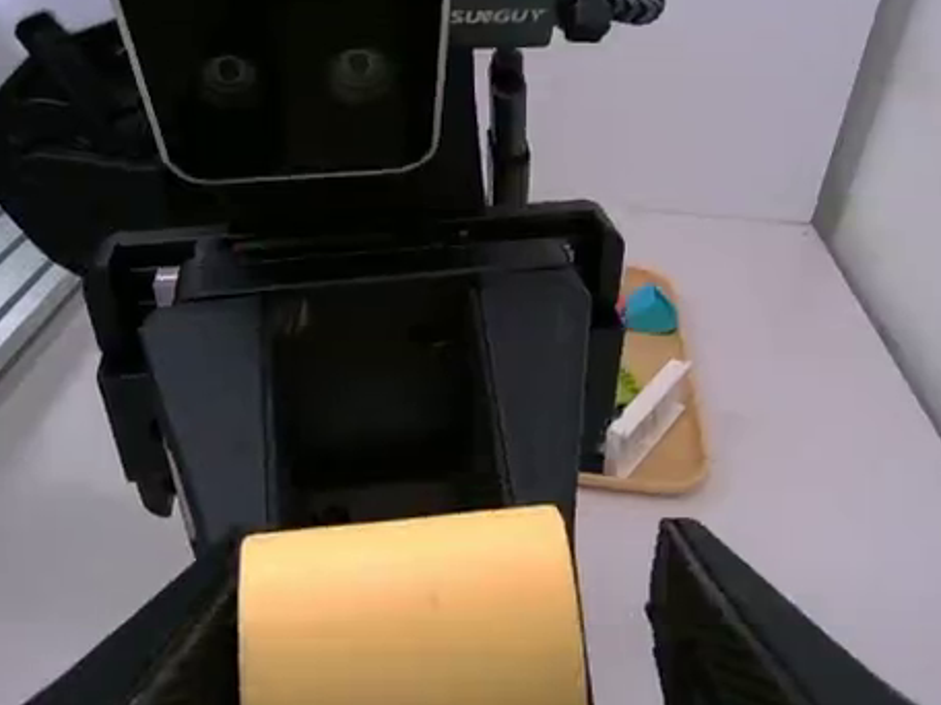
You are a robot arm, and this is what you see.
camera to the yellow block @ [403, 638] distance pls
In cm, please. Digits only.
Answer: 7.6
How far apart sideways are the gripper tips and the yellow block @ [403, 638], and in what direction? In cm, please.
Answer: left: 0.6
